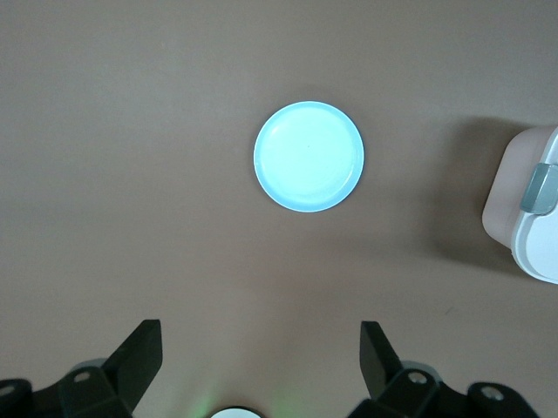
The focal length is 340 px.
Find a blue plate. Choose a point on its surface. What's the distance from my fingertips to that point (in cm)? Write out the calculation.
Where the fingertips would meet: at (260, 340), depth ≈ 16.4 cm
Blue plate: at (309, 151), depth ≈ 57.9 cm
Ahead = object depth − fingertip depth = 57.9 − 16.4 = 41.5 cm
Right of the fingertips ≈ 5.7 cm
Down from the fingertips ≈ -16.6 cm
Distance = √(ahead² + right² + down²) = √(41.5² + 5.7² + (-16.6)²) = 45.1 cm
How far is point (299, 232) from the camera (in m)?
0.618
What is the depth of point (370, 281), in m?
0.633
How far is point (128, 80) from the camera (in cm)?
57.4
